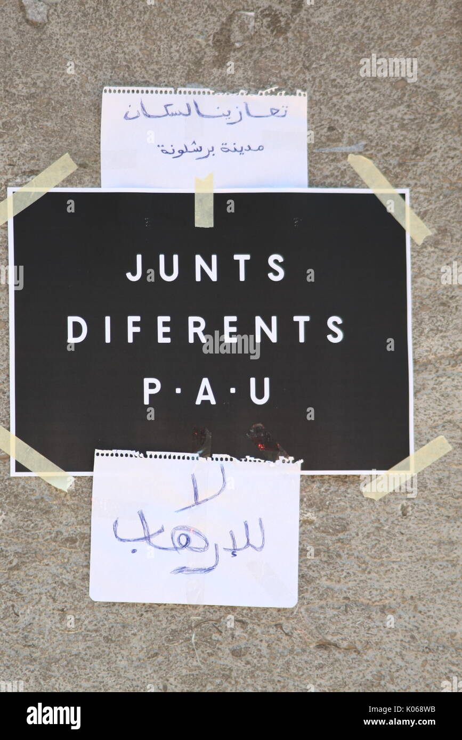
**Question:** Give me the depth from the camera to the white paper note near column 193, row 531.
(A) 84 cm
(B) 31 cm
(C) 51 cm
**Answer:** A

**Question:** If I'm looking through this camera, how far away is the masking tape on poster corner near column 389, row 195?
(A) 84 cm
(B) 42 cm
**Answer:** A

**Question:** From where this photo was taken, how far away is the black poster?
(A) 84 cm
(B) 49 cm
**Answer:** A

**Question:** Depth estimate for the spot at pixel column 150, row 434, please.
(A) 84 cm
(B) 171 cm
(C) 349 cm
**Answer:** A

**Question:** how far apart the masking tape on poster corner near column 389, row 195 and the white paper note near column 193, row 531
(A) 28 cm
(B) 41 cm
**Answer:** B

